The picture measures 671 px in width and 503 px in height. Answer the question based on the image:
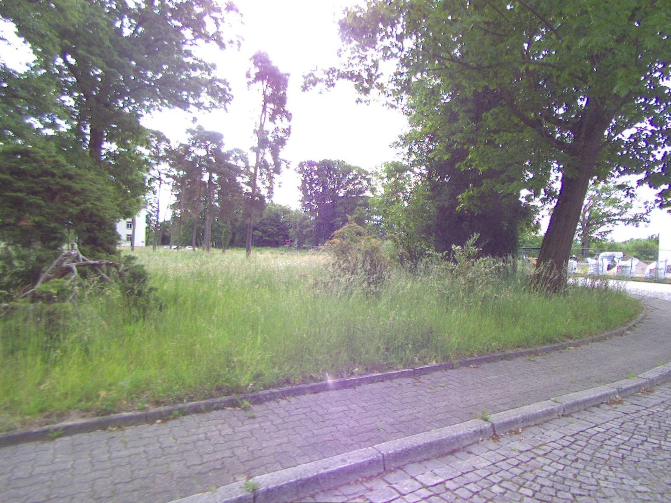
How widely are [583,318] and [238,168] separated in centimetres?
6379

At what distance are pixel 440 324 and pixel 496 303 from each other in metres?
2.11

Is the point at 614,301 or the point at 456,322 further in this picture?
the point at 614,301

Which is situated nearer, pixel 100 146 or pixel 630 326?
pixel 630 326

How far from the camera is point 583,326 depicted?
7.55 metres

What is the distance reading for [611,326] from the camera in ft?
26.9

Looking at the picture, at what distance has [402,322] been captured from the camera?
6.17 metres

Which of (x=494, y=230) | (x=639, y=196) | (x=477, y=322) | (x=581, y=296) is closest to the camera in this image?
(x=477, y=322)

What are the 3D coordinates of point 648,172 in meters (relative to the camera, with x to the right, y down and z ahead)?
(7.95, -1.93, 10.64)

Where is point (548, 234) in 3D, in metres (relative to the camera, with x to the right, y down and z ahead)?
(5.86, -0.46, 11.47)

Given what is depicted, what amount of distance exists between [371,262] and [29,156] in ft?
27.0

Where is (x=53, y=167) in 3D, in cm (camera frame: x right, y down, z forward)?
(-629, -181, 910)

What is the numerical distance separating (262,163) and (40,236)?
32.2 m

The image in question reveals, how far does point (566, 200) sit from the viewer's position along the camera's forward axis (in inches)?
447

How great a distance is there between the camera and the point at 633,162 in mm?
9591

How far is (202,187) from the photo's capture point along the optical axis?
6977 centimetres

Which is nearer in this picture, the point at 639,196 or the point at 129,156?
the point at 129,156

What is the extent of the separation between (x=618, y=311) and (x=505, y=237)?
272 inches

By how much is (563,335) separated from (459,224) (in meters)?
9.30

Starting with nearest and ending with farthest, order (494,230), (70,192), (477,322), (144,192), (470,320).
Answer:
1. (477,322)
2. (470,320)
3. (70,192)
4. (494,230)
5. (144,192)

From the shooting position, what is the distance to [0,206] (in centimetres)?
844

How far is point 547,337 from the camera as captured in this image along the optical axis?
22.0 feet

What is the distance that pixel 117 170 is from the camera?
2950cm
